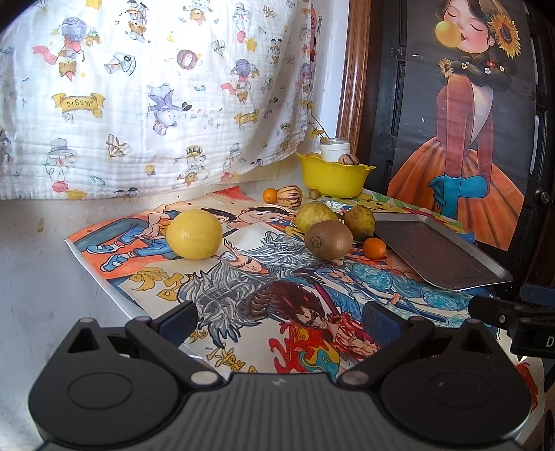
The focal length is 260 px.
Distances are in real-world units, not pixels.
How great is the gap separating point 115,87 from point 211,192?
0.29 meters

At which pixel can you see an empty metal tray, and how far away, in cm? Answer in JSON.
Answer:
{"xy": [437, 255], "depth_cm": 37.4}

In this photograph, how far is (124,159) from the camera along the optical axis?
0.919 ft

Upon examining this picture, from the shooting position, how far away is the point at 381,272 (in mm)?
311

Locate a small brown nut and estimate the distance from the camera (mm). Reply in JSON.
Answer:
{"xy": [314, 193], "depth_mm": 631}

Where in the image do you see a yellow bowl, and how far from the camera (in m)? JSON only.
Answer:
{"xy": [333, 179], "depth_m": 0.621}

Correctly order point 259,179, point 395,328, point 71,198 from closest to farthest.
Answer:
point 395,328 → point 71,198 → point 259,179

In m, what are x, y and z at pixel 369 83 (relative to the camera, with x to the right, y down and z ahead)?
(0.348, -0.606, 0.816)

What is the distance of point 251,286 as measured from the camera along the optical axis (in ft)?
0.77

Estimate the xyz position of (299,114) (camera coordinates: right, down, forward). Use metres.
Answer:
(0.053, -0.338, 0.632)

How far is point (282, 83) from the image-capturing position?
545mm

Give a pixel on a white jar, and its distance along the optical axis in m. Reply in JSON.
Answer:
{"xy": [335, 148], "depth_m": 0.618}

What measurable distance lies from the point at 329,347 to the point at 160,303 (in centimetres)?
12.8

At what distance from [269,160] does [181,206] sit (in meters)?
0.25

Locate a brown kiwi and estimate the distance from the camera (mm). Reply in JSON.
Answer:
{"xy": [329, 239], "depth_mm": 306}

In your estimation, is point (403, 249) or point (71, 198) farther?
point (403, 249)

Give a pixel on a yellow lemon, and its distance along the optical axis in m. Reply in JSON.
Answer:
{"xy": [193, 234], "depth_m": 0.257}

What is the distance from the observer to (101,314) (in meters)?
0.34

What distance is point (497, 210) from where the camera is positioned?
0.74 m

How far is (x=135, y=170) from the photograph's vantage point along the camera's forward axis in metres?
0.30

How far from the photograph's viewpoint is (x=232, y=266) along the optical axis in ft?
0.90

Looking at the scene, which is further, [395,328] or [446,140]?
[446,140]

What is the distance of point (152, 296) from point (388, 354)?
172mm
